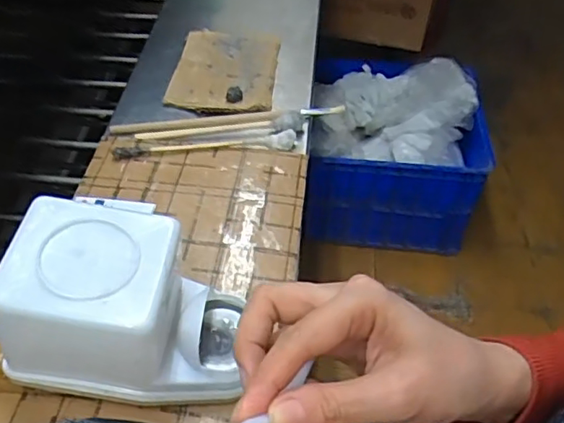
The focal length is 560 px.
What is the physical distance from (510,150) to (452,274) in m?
0.588

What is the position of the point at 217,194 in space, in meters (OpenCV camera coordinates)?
(-0.066, -0.017, 0.574)

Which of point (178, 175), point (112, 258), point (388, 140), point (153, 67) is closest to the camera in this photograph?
point (112, 258)

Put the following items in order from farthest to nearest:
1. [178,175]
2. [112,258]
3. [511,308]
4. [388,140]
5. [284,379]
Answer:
[511,308] > [388,140] > [178,175] > [112,258] > [284,379]

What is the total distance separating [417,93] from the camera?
1.492 meters

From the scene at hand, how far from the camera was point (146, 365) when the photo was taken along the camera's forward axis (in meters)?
0.392

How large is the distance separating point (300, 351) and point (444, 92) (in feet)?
4.417

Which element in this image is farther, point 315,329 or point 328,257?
point 328,257

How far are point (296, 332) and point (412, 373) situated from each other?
52 millimetres

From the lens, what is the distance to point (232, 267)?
512mm

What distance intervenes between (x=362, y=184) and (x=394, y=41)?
0.411 meters

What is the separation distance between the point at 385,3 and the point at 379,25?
0.291ft

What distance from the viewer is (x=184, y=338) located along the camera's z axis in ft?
1.329

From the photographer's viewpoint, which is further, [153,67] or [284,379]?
[153,67]

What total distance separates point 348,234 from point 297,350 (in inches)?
50.97

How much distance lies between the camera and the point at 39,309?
0.336 m

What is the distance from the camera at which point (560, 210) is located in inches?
70.97

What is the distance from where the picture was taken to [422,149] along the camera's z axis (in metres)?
1.358

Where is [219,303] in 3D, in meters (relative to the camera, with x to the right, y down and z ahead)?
(-0.050, 0.074, 0.449)

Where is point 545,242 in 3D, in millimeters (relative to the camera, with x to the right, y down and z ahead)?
(772, 90, 1715)

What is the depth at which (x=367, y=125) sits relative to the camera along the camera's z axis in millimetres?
1447

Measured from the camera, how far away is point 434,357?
25.2 centimetres

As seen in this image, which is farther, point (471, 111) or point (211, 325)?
point (471, 111)
